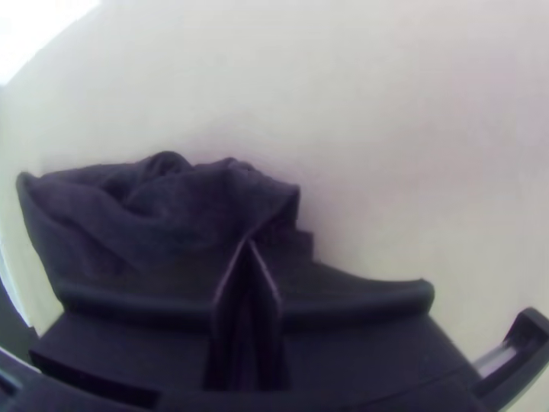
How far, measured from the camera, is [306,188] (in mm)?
141

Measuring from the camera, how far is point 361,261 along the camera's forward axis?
141 mm

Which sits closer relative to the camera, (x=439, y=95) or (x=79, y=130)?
(x=439, y=95)

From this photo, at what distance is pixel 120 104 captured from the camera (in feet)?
0.551

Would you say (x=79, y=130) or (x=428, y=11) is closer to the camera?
(x=428, y=11)

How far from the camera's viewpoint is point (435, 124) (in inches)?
4.42

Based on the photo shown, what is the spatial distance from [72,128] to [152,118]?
0.119 metres

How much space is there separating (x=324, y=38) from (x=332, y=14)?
16 mm

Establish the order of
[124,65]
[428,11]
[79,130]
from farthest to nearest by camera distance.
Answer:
[79,130] → [124,65] → [428,11]

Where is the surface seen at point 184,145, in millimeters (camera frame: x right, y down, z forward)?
(-57, -38, 157)

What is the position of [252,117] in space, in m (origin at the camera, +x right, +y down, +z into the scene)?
(-0.012, -0.049, 0.140)

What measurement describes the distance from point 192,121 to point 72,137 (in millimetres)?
155

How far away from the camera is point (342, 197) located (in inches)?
5.36

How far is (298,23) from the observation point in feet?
0.391

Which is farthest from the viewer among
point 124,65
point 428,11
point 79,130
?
point 79,130

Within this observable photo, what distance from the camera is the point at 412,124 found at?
11.6cm

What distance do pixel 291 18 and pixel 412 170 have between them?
10.6 centimetres

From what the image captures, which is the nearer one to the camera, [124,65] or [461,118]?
[461,118]

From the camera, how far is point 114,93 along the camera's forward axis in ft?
0.550

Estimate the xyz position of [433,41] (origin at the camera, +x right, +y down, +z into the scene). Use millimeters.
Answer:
(89, -83, 100)

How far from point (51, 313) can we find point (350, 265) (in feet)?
1.792

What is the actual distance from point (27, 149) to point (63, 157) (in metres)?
0.137

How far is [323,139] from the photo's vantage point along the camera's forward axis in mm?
132
